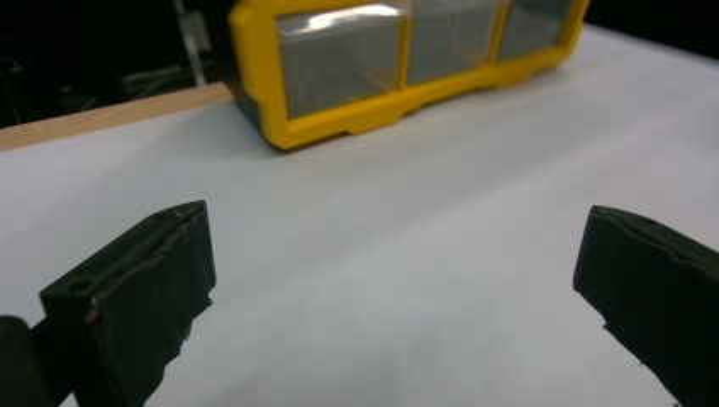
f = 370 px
**Say the depth of the spot at column 540, row 311.**
Roughly 21 centimetres

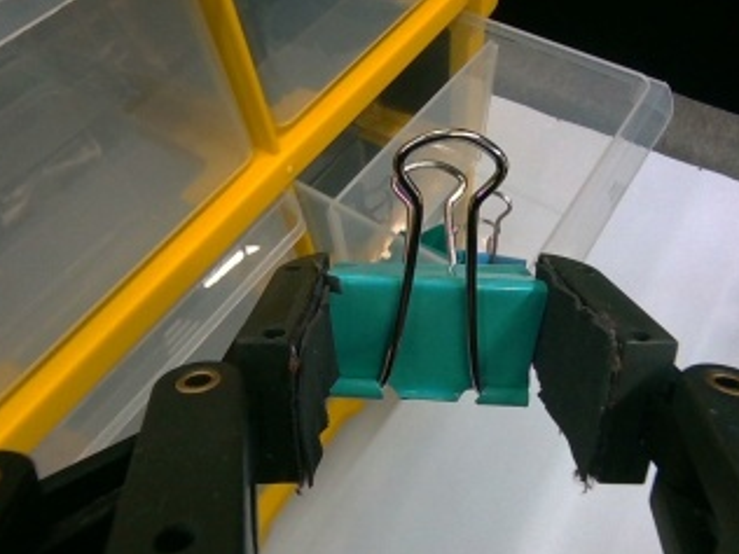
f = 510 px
**Say the depth of the spot at column 604, row 501.**
Roughly 29 centimetres

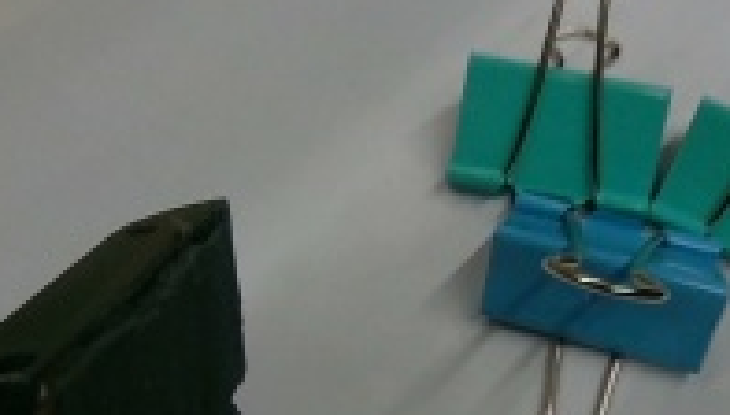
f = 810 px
**Say the depth of the spot at column 157, row 220.**
Roughly 9 centimetres

